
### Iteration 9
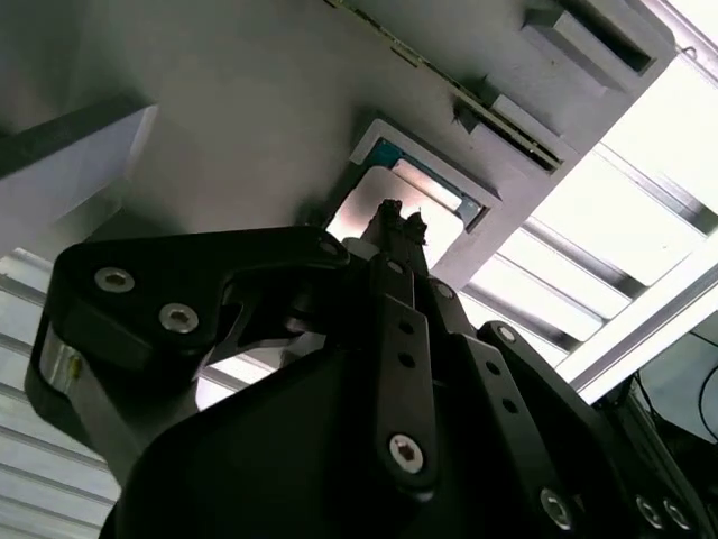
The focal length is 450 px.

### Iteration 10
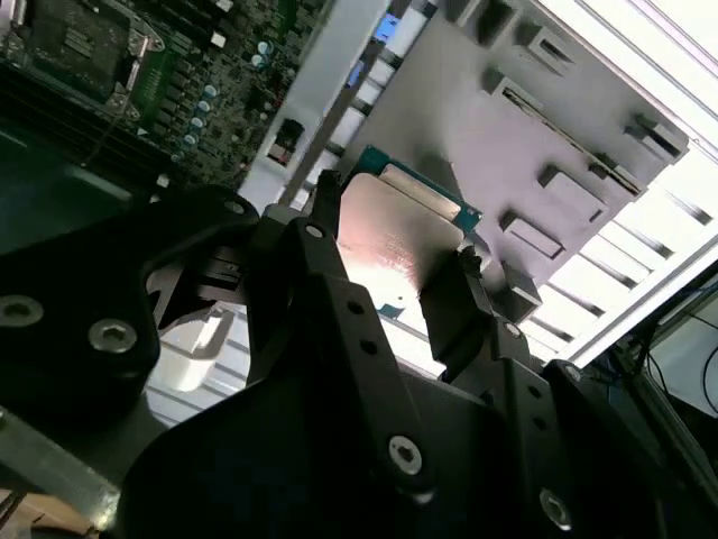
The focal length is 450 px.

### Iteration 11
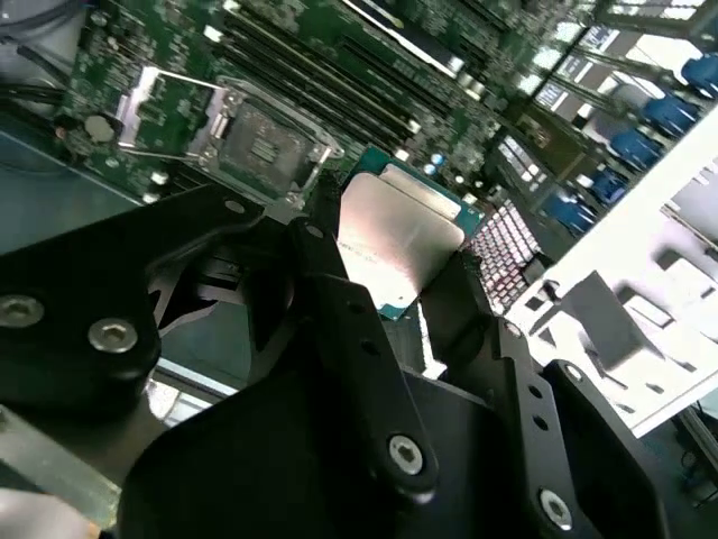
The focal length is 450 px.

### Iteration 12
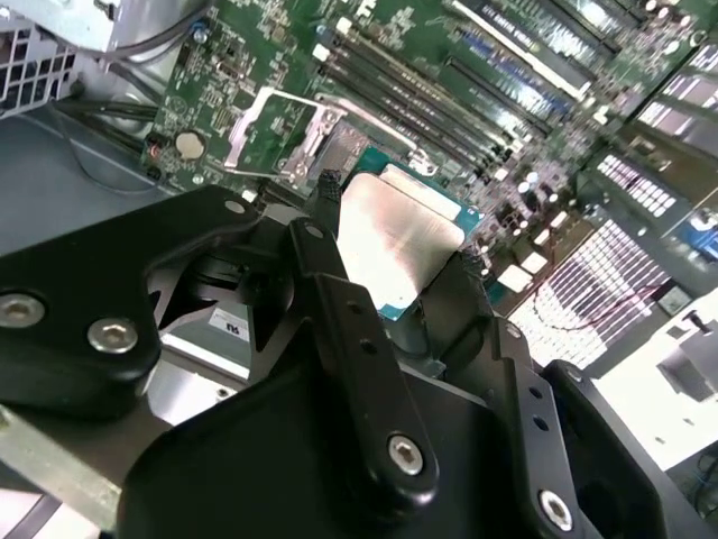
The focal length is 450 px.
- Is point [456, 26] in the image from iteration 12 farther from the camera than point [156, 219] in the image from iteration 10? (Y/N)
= Y
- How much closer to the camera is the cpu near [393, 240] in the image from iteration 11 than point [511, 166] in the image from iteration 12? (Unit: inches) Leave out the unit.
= 6.6
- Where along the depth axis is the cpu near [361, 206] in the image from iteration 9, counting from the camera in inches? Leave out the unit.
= 6.5
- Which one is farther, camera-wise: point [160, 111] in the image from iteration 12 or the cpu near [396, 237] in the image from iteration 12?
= point [160, 111] in the image from iteration 12
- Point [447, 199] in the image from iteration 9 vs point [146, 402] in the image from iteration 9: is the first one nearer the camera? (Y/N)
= N
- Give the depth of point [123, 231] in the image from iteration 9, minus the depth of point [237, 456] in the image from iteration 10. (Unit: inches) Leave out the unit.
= 5.0
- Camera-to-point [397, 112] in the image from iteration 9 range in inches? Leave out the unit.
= 6.3
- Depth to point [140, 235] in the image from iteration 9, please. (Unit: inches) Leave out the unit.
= 7.4
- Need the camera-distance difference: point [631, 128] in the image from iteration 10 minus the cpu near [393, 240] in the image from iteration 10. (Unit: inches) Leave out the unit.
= 7.3
